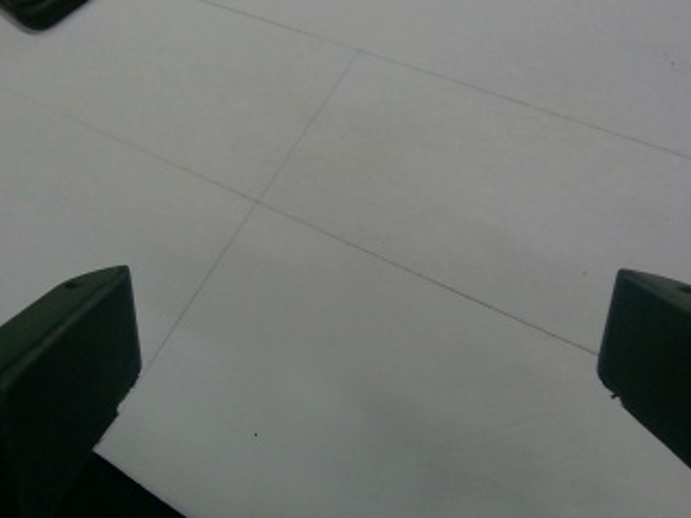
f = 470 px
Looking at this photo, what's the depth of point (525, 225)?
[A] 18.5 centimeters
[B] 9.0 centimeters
[A]
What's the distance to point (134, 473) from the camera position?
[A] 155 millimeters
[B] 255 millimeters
[A]
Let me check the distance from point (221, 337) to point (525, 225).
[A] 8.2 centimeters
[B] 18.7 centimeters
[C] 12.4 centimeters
[C]
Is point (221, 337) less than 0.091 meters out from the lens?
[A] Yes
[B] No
[B]
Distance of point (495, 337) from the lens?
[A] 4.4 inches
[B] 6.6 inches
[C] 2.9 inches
[B]
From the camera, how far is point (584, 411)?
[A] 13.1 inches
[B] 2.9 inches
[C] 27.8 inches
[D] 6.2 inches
[D]
